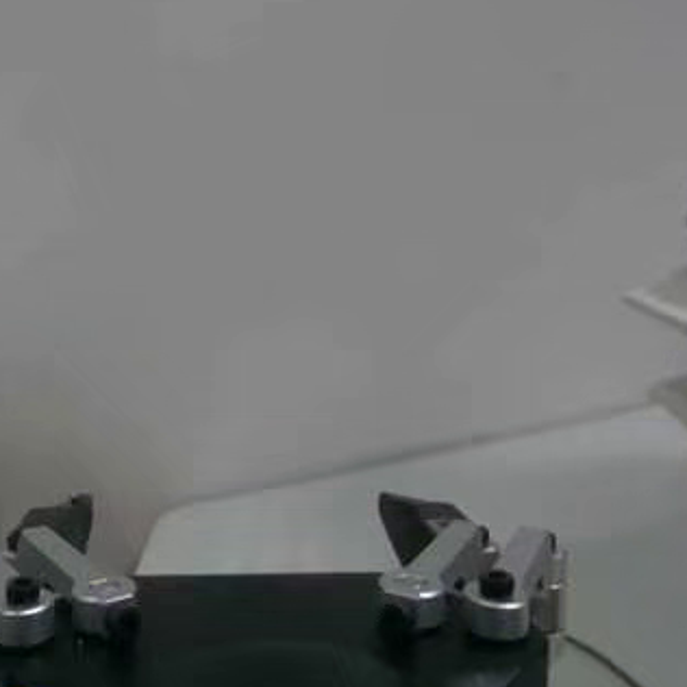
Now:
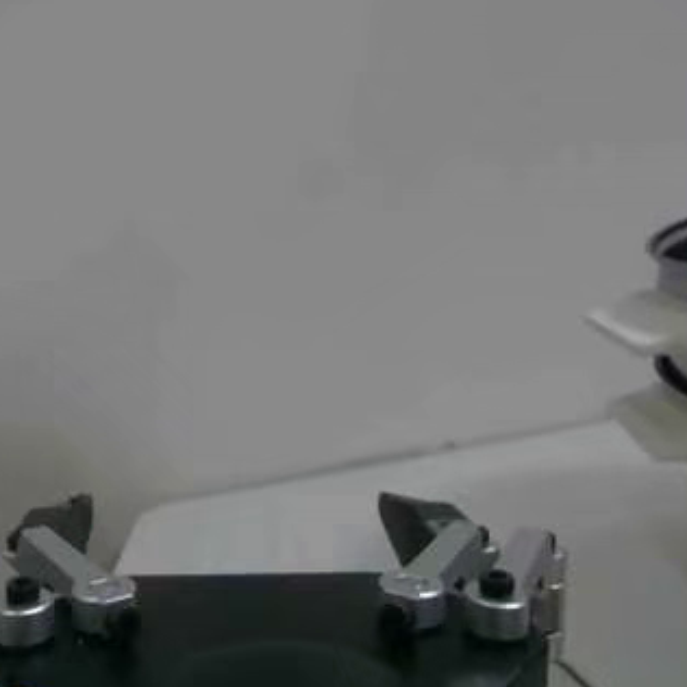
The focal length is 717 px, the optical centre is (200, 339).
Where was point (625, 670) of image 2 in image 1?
[679, 669]
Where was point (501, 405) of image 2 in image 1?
[526, 394]
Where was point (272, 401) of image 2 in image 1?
[290, 397]
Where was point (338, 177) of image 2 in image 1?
[351, 164]
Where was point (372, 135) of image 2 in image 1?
[386, 120]
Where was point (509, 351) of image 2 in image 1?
[534, 338]
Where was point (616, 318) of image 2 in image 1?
[659, 296]
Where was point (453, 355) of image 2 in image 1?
[475, 344]
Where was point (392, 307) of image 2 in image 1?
[411, 297]
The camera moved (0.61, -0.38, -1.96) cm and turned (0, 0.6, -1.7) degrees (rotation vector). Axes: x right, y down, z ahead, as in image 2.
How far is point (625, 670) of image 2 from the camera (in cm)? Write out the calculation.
Match in image 1: (679, 669)
Lens distortion: too large to triangulate
Depth by eye ≈ 39.7 cm
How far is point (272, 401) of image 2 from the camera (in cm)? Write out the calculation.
Match in image 1: (290, 397)
Lens distortion: small
Corrected for the turn = (290, 397) rotated by (0, -0.6, 1.7) degrees = (281, 399)
Parallax in x = 281 - 272 = 9 px, too small to triangulate
Depth by eye ≈ 74.8 cm
